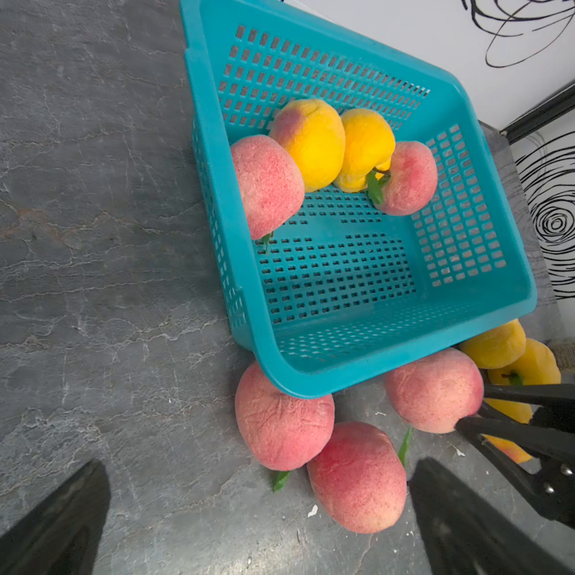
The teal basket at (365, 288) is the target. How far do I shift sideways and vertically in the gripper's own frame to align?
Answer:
Right: 4.8 inches, down: 2.9 inches
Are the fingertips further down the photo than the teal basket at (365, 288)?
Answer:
Yes
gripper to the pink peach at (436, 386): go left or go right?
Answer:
right
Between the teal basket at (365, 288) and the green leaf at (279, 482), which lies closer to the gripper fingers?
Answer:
green leaf
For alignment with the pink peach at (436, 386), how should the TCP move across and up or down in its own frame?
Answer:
Right: 5.4 inches, down: 3.3 inches
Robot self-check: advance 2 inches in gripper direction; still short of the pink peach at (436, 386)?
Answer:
Yes
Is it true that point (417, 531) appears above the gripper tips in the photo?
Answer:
No
